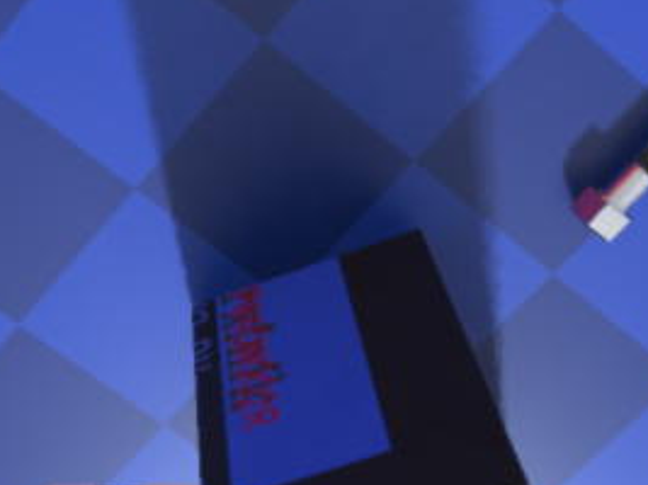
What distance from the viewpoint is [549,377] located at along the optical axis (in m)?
0.278

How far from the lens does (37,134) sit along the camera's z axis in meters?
0.246

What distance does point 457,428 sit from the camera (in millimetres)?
201

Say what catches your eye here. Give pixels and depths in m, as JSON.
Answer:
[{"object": "bolt", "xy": [632, 183], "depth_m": 0.255}]

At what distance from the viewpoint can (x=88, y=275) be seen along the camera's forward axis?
259 millimetres
